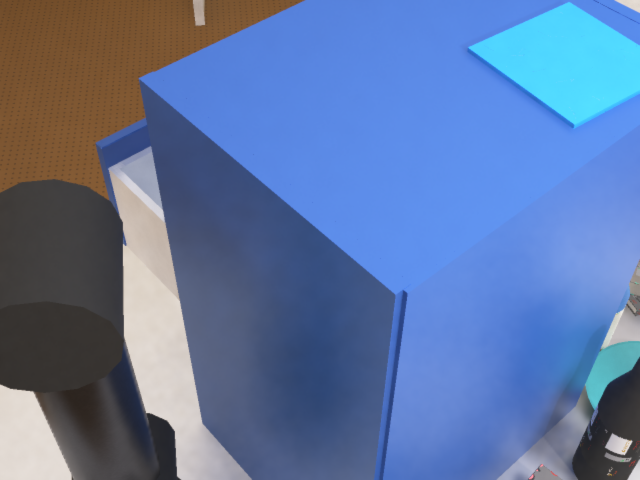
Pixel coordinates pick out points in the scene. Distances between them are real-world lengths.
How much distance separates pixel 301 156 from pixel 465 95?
0.133m

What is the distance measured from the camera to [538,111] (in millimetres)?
598

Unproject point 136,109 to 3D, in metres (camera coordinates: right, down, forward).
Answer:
(-0.582, -0.414, 2.714)

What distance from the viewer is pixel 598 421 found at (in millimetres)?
863

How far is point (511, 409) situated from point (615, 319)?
253 millimetres

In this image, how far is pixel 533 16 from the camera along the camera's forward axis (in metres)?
0.677

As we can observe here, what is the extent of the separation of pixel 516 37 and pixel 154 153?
0.293m

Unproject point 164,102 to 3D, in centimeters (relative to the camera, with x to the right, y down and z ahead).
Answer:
(-11.0, -9.7, 60.5)

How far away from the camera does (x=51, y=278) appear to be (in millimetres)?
522

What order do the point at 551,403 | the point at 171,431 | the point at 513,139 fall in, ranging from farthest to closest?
1. the point at 551,403
2. the point at 171,431
3. the point at 513,139

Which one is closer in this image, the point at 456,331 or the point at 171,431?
the point at 456,331

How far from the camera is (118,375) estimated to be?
0.632 m

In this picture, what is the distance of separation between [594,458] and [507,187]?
0.464 meters

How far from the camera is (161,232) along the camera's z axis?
0.820 meters

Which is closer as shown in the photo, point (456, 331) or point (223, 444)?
point (456, 331)

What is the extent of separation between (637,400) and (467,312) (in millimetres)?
330

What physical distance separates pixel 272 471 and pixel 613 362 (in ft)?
1.452

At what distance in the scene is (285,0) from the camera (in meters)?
3.139

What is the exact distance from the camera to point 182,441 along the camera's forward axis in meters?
0.966

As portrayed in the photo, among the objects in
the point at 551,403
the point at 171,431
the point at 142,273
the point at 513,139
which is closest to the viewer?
the point at 513,139

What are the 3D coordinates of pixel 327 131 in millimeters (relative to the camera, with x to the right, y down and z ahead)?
(5, -74, 582)

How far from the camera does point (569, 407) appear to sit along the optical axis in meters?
0.980
